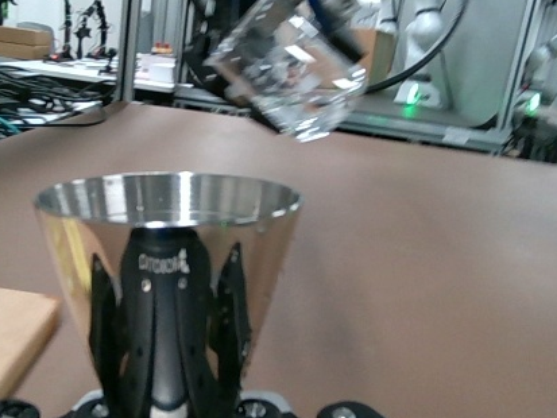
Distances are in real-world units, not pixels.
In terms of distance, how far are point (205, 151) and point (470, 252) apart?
465 mm

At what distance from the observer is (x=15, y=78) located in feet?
3.496

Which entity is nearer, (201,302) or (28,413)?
(201,302)

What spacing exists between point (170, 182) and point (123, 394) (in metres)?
0.054

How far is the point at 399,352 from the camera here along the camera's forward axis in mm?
374

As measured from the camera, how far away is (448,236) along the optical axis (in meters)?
0.645

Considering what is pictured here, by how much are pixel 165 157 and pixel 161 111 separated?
48.4cm

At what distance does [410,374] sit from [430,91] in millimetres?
2297

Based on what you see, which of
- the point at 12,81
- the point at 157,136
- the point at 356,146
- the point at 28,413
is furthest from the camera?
the point at 356,146

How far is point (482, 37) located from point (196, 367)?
7.814 feet

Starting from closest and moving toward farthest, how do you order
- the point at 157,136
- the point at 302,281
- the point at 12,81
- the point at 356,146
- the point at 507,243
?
1. the point at 302,281
2. the point at 507,243
3. the point at 157,136
4. the point at 12,81
5. the point at 356,146

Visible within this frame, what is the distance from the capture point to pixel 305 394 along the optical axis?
0.312 metres

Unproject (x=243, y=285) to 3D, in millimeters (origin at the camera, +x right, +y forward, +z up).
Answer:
(-6, 89, -13)

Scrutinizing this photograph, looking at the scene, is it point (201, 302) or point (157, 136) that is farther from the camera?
point (157, 136)

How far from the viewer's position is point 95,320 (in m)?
0.088

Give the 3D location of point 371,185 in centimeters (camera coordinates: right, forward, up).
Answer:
(14.4, 83.9, 3.8)

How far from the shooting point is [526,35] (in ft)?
5.994

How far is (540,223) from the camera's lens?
767 millimetres

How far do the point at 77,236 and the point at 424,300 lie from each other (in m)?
0.416

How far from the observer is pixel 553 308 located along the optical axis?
49.0 cm

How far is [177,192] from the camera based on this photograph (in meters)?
0.123

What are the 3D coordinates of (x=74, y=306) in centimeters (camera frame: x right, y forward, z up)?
(-3.6, 9.1, -1.7)

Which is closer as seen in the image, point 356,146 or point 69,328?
point 69,328
